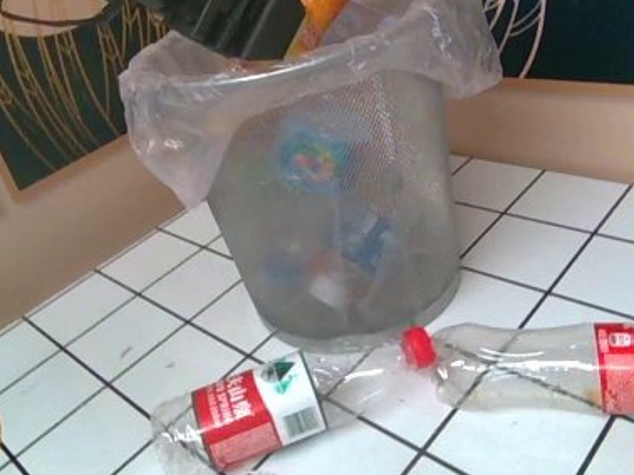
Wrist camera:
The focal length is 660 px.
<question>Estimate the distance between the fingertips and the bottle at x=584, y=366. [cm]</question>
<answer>42.3 cm</answer>
